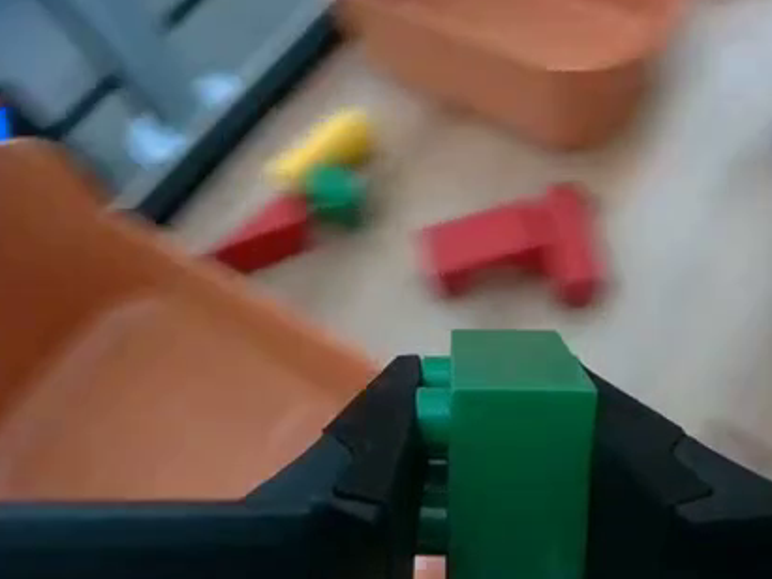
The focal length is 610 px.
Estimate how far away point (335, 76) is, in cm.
42.3
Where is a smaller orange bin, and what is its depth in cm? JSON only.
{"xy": [515, 23], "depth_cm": 41.5}
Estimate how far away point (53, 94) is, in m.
1.769
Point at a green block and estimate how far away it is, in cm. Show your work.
Pixel: (524, 395)
Edges: (450, 465), (589, 471)
Span in pixels = sqrt((589 - 450)^2 + (471 - 465)^2) = 139 px
Physical span: about 1.9 cm
Depth = focal length * physical span / span in pixels = 610 * 1.9 / 139 = 8.3 cm
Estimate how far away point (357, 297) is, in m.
0.342
